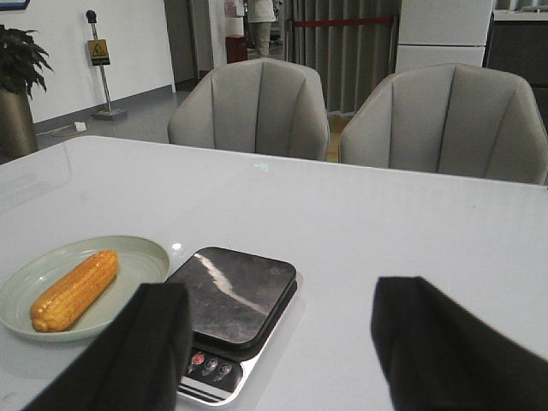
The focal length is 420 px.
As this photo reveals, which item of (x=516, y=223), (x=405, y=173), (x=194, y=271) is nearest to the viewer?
(x=194, y=271)

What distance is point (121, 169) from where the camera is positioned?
0.925 metres

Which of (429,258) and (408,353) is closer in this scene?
(408,353)

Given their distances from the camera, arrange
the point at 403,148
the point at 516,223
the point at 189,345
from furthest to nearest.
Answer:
the point at 403,148 > the point at 516,223 > the point at 189,345

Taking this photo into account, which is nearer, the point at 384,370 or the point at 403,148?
the point at 384,370

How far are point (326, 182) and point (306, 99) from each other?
41.5cm

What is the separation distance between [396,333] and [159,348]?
0.051m

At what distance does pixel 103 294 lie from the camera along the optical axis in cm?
51.6

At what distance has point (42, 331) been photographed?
0.441 metres

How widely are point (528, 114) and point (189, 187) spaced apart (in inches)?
30.05

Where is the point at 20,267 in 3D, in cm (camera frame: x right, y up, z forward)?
(-34.9, -10.0, 59.0)

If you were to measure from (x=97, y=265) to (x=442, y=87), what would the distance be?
0.945 metres

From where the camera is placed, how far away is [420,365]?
81mm

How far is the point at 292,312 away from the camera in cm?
48.6

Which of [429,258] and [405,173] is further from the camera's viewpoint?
[405,173]

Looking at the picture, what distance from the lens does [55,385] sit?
0.073 metres

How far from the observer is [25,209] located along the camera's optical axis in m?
0.761

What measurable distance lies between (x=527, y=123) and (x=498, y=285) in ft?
1.891

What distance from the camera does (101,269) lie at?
1.680ft

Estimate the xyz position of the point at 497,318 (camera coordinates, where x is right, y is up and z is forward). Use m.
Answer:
(0.249, -0.136, 0.469)

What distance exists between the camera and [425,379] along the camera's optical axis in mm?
78

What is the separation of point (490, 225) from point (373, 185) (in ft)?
0.713

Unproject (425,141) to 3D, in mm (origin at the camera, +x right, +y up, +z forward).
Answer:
(404, 141, 1113)
